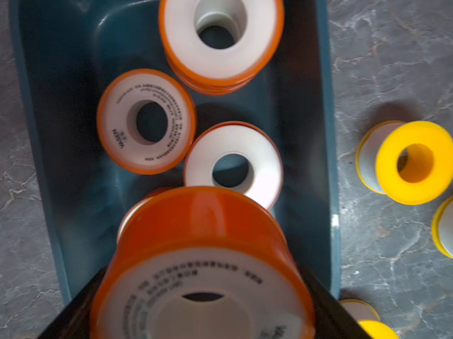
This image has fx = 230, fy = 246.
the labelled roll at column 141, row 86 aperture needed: 69 mm
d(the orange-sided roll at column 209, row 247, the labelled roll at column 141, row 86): 128 mm
